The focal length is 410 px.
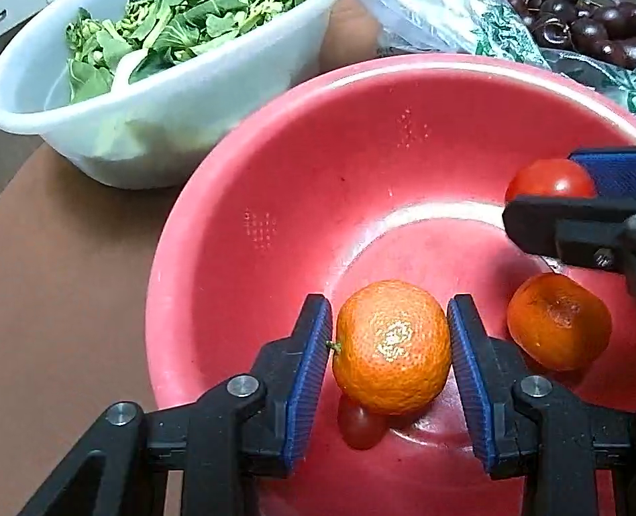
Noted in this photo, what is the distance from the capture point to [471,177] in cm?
17.3

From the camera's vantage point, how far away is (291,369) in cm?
9.2

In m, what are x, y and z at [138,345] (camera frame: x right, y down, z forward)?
(-0.081, 0.041, 0.171)

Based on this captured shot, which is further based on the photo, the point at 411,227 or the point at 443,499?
the point at 411,227

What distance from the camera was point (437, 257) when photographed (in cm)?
17.0

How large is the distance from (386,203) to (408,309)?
79 mm

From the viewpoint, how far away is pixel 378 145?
0.169m

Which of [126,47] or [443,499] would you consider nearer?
[443,499]

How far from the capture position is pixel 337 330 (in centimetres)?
11.8

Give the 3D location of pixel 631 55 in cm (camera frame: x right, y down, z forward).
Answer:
(18.4, -11.7, 17.2)

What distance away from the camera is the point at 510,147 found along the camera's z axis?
0.159 m

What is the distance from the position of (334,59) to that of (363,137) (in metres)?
0.117

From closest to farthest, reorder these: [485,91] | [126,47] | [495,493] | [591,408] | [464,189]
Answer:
[591,408], [495,493], [485,91], [464,189], [126,47]

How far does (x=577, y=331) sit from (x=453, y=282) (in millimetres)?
59

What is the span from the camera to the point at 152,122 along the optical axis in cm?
15.1

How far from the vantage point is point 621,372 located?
0.387ft

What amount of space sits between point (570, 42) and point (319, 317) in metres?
0.221

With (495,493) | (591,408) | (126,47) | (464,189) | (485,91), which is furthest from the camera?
(126,47)

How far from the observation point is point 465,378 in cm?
9.2

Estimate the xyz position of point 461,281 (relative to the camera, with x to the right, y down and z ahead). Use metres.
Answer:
(0.059, 0.010, 0.163)

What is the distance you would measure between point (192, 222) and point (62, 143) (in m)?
0.096

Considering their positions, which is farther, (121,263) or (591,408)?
(121,263)

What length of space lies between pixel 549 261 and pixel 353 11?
246 mm
